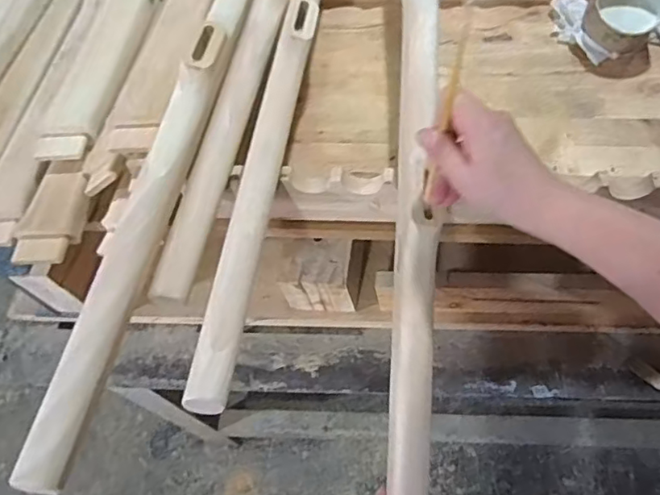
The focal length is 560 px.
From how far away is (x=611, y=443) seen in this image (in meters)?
1.16

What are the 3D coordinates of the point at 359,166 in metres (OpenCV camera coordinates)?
(0.035, -0.087, 0.607)

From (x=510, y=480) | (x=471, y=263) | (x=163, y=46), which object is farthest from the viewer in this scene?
(x=510, y=480)

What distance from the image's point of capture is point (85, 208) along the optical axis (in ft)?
2.10

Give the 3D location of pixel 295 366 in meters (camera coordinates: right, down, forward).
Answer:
(-0.038, 0.148, 0.719)

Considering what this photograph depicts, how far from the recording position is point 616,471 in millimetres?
1228

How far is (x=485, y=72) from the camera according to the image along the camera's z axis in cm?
64.0

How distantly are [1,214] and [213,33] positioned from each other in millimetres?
298

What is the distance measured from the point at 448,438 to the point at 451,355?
619mm

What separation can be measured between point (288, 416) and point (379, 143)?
85.1 cm

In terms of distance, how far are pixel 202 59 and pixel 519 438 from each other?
102.2 cm

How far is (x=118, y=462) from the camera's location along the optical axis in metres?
1.48

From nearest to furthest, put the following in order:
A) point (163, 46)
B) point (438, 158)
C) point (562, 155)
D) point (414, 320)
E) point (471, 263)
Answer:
point (438, 158) → point (414, 320) → point (562, 155) → point (163, 46) → point (471, 263)

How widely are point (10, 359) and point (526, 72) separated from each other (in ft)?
2.45

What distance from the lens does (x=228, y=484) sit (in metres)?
1.41

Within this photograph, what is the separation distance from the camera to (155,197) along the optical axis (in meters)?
0.53

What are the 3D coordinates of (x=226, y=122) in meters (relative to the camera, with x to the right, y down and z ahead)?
(-0.098, -0.124, 0.577)

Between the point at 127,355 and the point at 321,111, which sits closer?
the point at 321,111

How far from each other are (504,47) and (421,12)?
7.11 inches

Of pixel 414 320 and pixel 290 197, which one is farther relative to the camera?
pixel 290 197

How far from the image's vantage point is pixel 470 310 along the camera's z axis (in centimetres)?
67.3

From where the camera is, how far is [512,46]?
658 millimetres
